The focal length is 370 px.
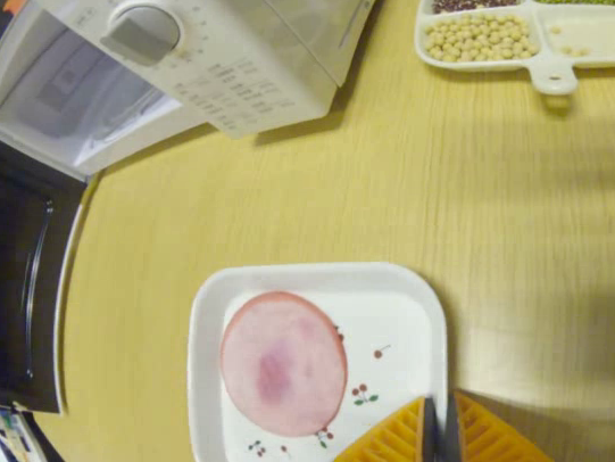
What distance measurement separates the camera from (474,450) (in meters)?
0.085

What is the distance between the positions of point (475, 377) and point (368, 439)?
57mm

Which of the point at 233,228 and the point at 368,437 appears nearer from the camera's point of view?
the point at 368,437

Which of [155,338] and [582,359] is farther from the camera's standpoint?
[155,338]

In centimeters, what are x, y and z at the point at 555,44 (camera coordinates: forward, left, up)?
(14.6, -12.6, 12.8)

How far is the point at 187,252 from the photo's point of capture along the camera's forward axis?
270mm

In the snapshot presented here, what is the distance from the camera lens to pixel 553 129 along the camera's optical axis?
0.471 ft

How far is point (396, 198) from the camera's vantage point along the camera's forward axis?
0.181 metres

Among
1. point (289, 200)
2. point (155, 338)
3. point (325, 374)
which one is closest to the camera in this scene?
point (325, 374)

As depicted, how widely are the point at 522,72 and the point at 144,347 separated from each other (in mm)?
352

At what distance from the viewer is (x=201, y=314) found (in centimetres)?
20.3

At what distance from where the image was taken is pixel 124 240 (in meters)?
0.351

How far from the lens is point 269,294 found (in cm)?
19.4

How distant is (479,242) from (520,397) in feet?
0.262

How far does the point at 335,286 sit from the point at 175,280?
15.4 cm

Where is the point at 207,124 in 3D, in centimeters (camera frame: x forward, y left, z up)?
(32.4, 10.1, 11.2)

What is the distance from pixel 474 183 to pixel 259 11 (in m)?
0.146

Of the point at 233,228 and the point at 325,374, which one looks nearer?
the point at 325,374

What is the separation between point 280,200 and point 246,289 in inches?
2.58

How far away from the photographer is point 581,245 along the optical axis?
11.9 cm

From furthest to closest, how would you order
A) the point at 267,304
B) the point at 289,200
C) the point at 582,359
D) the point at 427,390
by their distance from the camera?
the point at 289,200 > the point at 267,304 > the point at 427,390 > the point at 582,359

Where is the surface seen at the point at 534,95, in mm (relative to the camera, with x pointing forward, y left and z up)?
(156, -114, 88)

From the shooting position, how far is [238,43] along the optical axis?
15.6 cm
